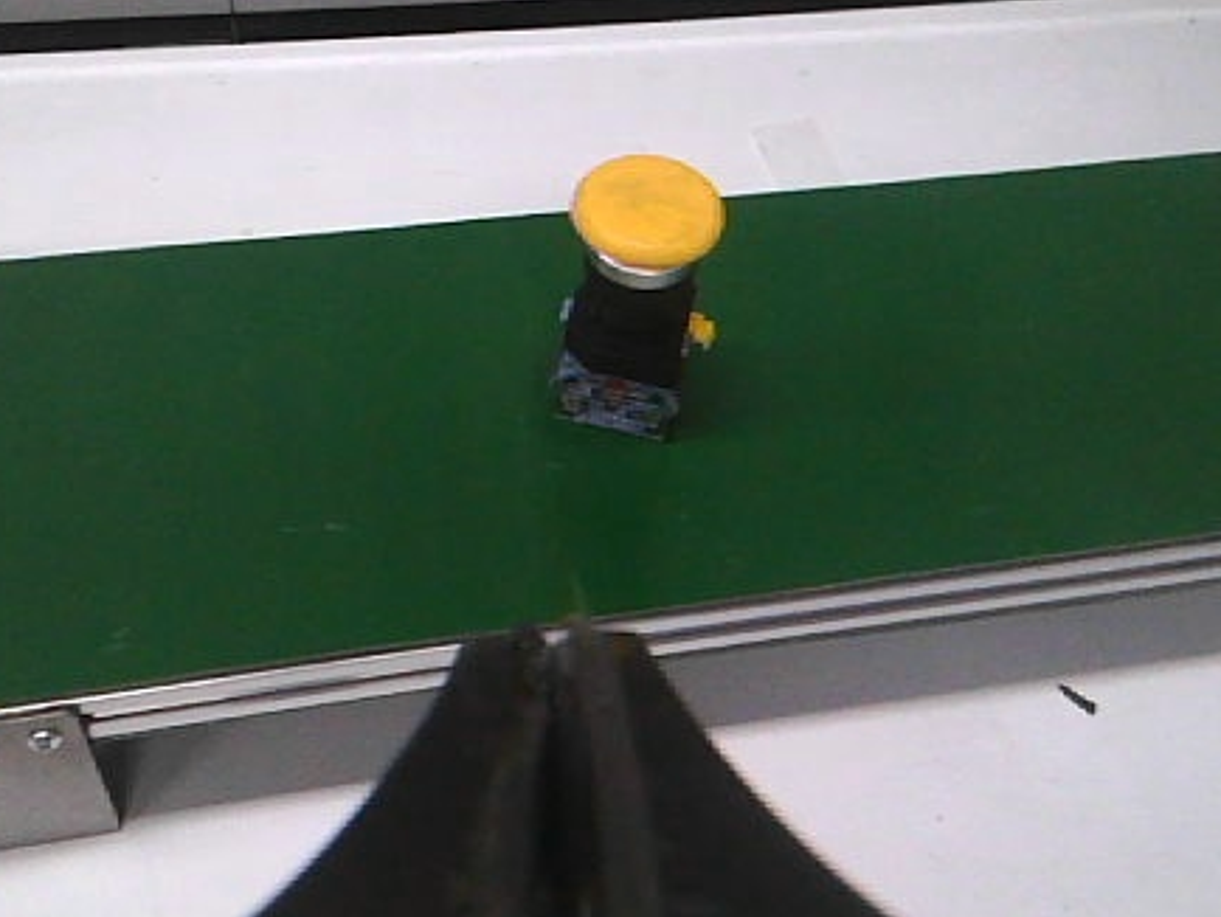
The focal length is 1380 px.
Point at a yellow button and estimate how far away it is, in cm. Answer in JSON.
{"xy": [642, 209], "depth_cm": 33.6}
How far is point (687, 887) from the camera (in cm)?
7.7
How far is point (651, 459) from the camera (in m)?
0.38
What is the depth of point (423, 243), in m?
0.42
